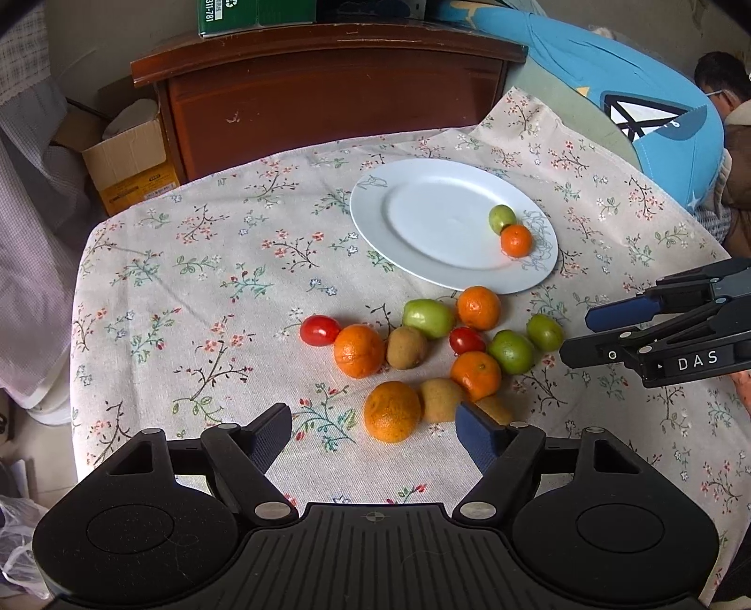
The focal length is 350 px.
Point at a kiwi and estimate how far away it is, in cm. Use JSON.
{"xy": [441, 399], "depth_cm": 19.0}
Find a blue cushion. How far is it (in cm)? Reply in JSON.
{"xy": [633, 94], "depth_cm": 25.2}
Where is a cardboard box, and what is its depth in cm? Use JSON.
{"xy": [126, 159], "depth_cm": 35.2}
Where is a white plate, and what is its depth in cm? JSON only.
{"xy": [422, 253], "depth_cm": 28.3}
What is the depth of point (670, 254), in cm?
29.8
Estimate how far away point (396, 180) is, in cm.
34.3
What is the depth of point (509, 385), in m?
0.225
